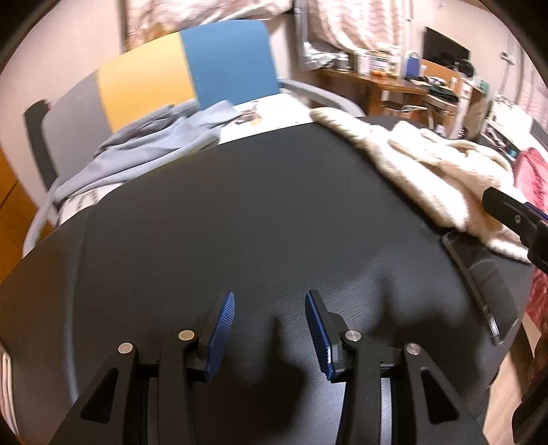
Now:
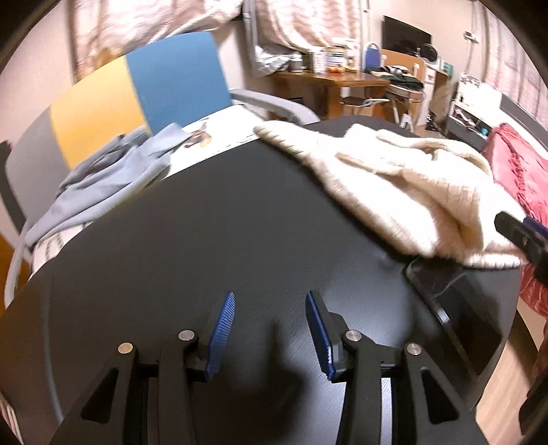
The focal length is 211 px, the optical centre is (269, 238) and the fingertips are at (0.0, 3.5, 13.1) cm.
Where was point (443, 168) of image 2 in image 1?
[473, 162]
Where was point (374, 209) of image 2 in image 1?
[419, 186]
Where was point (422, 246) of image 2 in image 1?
[456, 219]
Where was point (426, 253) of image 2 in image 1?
[459, 227]
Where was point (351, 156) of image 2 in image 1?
[400, 145]
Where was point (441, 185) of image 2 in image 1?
[472, 174]
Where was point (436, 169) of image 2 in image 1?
[468, 163]
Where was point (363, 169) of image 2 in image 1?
[410, 156]
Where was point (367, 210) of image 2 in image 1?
[413, 186]
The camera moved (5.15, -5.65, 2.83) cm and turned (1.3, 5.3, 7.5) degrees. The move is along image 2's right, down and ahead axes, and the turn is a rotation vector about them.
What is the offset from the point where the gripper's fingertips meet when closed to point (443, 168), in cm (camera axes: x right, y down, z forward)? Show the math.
Same point in image 1: (473, 162)
Lens distortion: too large to triangulate
Depth by eye ≈ 17.7 cm
Right of the camera ≈ 20.8 cm
Down from the camera ≈ -8.4 cm
Offset = (right, down, depth) - fingertips = (20.8, -8.4, 17.7) - (0.0, 3.5, 13.1) = (20.8, -11.9, 4.6) cm
Between the fingers? no
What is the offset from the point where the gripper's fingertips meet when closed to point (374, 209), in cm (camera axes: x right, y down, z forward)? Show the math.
Same point in image 1: (419, 186)
Lens distortion: too large to triangulate
Depth by eye ≈ 21.8 cm
Right of the camera ≈ 12.0 cm
Down from the camera ≈ -3.2 cm
Offset = (right, down, depth) - fingertips = (12.0, -3.2, 21.8) - (0.0, 3.5, 13.1) = (12.0, -6.7, 8.7) cm
Between the fingers? no
